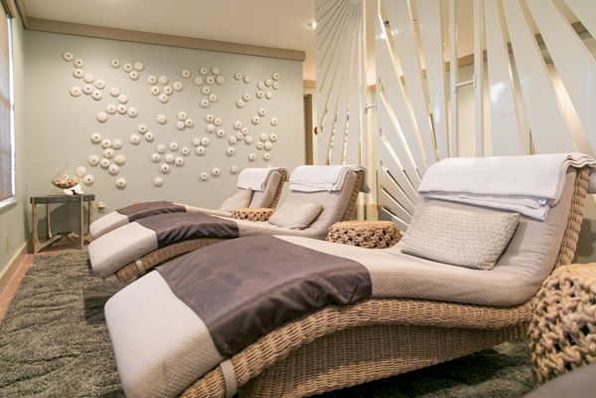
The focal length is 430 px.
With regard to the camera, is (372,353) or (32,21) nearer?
(372,353)

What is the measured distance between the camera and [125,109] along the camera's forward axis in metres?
5.22

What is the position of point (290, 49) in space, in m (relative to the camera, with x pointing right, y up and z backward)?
(-0.11, 2.16, -6.15)

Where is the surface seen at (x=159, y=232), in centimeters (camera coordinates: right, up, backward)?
(-75, -18, -231)

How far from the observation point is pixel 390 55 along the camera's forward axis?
3076mm

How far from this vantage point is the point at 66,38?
16.2ft

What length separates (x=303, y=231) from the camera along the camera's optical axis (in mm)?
2949

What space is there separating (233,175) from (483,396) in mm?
4830

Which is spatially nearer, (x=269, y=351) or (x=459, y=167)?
(x=269, y=351)

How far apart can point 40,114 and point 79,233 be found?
1.48 metres

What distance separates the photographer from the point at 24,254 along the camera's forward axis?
13.6ft

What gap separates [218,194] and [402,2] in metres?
3.61

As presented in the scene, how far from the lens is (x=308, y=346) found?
1245 millimetres

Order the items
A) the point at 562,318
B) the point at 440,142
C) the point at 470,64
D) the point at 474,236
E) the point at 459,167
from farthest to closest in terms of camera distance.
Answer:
the point at 470,64 → the point at 440,142 → the point at 459,167 → the point at 474,236 → the point at 562,318

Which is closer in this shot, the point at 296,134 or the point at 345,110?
the point at 345,110

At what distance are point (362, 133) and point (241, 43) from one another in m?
3.09

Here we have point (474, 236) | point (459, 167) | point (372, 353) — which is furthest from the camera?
point (459, 167)

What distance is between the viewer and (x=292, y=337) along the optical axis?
114 cm

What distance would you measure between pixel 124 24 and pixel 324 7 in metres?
2.53

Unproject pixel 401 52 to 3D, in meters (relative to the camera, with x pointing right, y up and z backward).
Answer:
(0.72, 1.02, -2.95)

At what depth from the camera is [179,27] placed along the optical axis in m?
5.20

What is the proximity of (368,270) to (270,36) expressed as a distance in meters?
4.94

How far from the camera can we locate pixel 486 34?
2348mm
